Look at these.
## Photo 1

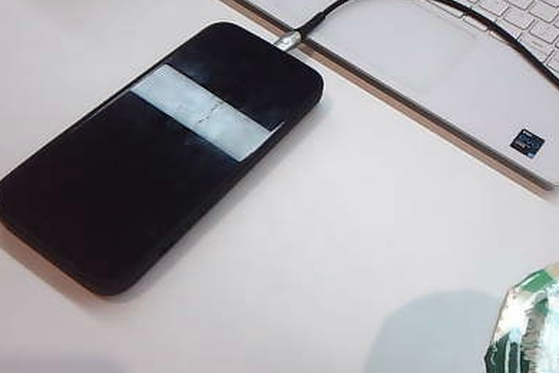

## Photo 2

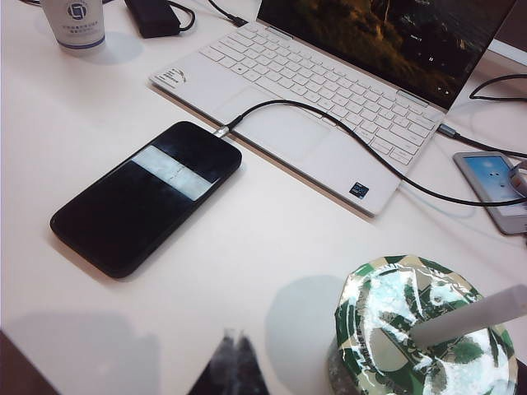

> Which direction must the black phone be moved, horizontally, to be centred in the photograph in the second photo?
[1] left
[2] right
2
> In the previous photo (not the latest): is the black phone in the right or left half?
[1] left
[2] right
1
